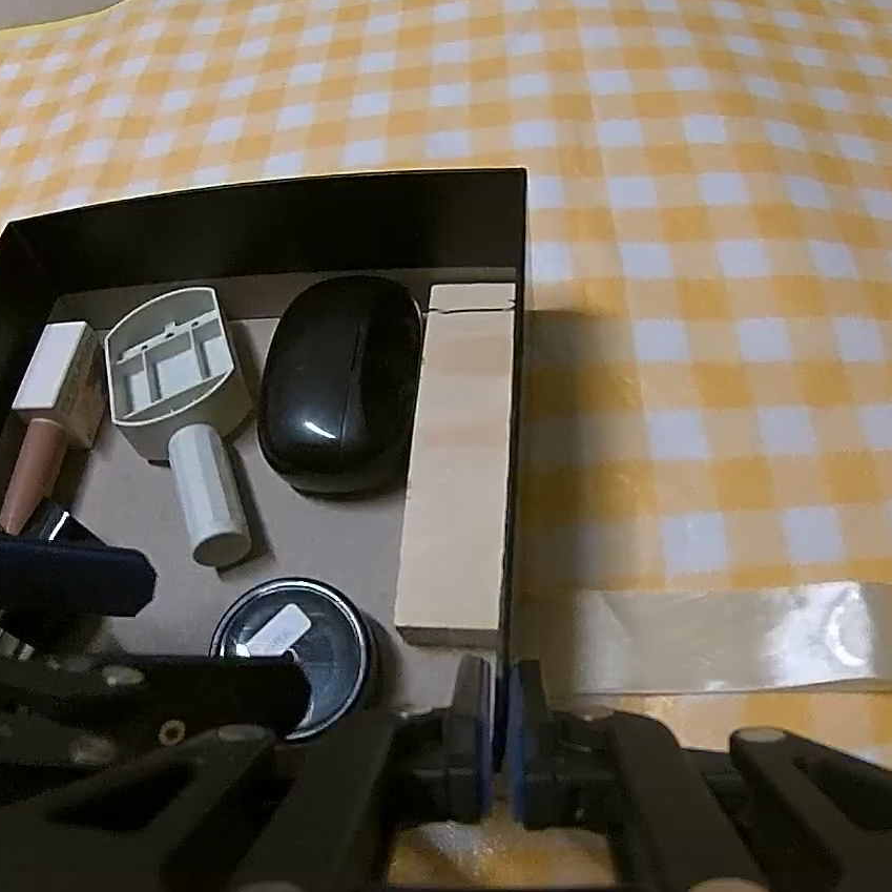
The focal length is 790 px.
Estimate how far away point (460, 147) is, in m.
0.333
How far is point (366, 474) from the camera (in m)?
0.241
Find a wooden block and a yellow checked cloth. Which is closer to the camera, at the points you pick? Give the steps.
Wooden block: pixel (450, 577), depth ≈ 22.2 cm
Yellow checked cloth: pixel (830, 334), depth ≈ 27.7 cm
Comparison: 22.2 < 27.7
Closer to the camera: wooden block
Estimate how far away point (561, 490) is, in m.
0.254
